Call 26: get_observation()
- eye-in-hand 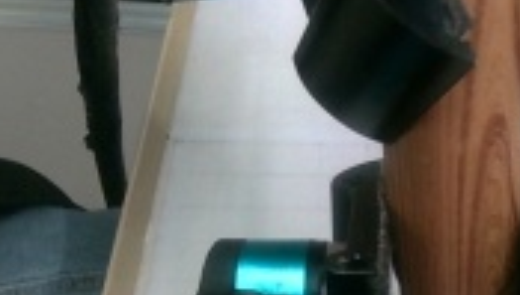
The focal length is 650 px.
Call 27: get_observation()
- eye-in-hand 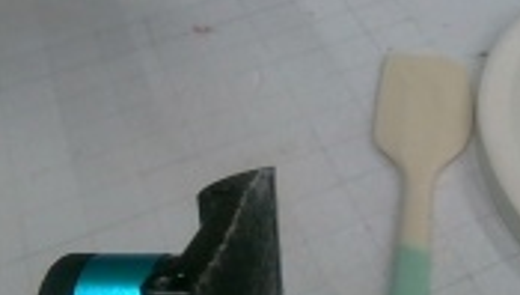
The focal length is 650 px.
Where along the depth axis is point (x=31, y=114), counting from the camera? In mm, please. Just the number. 309
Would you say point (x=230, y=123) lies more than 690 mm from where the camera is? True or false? false
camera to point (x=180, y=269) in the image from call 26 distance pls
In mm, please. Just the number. 283
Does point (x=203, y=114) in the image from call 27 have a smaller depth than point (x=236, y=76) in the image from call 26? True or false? true
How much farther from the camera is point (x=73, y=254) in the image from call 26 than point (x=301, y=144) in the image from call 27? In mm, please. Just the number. 99
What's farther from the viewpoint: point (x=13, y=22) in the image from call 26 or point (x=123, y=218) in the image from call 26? point (x=13, y=22) in the image from call 26
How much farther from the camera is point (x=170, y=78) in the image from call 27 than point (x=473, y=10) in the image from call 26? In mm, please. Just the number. 239
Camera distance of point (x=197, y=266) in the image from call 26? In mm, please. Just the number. 283
